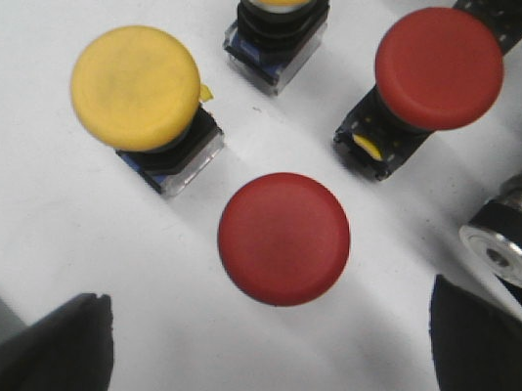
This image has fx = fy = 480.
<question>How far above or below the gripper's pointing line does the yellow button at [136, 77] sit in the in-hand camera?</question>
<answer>up by 2.3 in</answer>
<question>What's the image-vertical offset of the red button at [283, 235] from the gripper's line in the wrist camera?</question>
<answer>up by 0.7 in</answer>
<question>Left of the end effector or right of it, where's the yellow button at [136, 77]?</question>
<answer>left</answer>
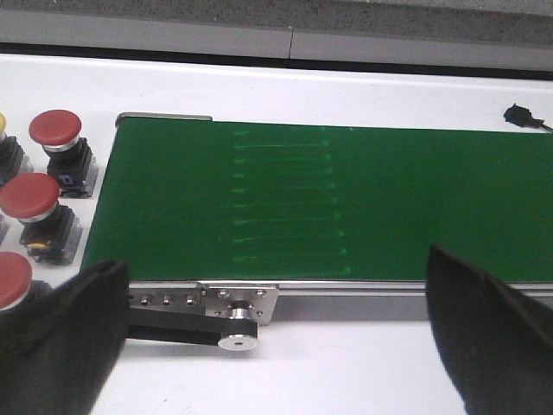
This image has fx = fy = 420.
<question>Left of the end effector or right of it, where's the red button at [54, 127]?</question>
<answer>left</answer>
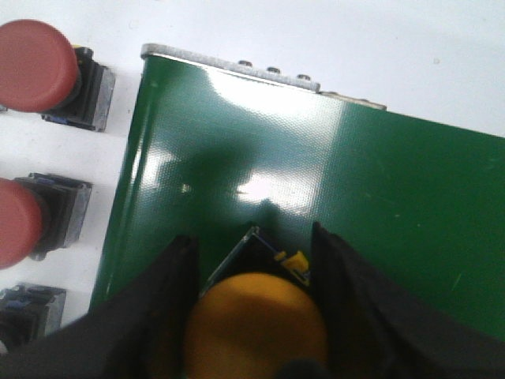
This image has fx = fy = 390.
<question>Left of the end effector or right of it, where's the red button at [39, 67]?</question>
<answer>left</answer>
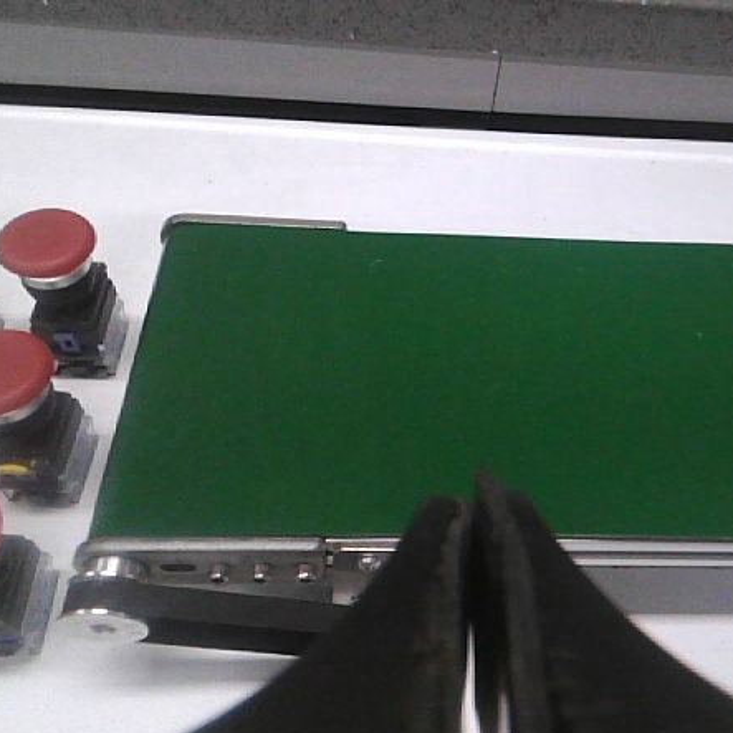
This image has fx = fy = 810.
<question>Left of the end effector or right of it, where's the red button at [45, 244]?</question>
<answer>left</answer>
